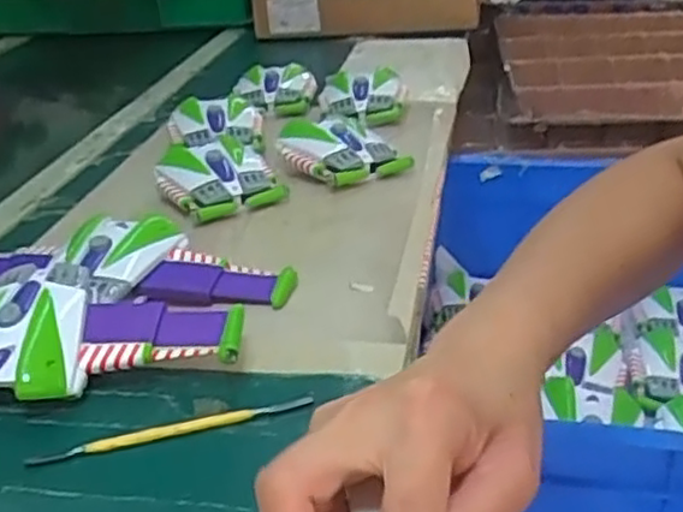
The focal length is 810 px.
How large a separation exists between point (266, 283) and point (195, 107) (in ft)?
1.20

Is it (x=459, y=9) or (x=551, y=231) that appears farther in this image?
(x=459, y=9)

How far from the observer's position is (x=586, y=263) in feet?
1.16

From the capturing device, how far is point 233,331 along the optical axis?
50.6 centimetres

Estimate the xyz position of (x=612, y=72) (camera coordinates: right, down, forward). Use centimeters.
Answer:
(40.3, -27.3, 120.3)

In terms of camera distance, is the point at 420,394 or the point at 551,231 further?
the point at 551,231

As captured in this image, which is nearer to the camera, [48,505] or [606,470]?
[48,505]

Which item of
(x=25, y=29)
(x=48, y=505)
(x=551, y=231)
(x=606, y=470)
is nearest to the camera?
(x=551, y=231)

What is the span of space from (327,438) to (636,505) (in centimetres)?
38.6

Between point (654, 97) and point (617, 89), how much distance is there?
5.1 centimetres

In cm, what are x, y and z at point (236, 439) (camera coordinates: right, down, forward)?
(-6.1, 10.7, 46.8)

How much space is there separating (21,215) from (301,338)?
375 millimetres

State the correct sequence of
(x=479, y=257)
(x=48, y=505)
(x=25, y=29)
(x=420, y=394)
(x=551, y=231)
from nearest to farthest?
(x=420, y=394), (x=551, y=231), (x=48, y=505), (x=479, y=257), (x=25, y=29)

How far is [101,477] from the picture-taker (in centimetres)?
45.0

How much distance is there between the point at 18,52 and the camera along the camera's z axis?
146.7 centimetres

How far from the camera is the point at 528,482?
255 millimetres

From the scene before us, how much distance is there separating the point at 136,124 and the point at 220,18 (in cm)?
50.8

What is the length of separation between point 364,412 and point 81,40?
1.37m

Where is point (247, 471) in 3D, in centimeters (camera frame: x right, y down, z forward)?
(-5.2, 11.9, 44.5)

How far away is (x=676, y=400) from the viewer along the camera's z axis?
754 mm

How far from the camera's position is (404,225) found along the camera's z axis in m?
0.69

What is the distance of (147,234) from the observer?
2.055ft

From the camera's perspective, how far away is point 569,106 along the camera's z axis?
3.754ft
